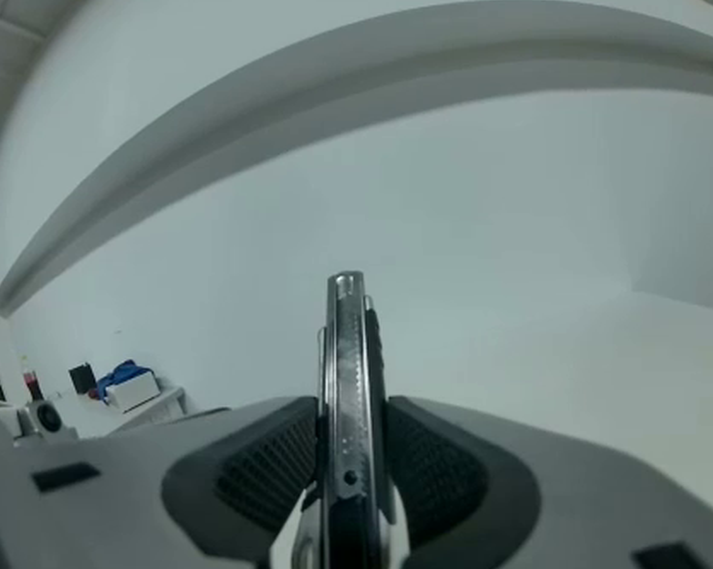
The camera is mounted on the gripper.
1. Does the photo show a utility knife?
Yes.
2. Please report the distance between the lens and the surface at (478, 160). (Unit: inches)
20.5 inches from the camera.
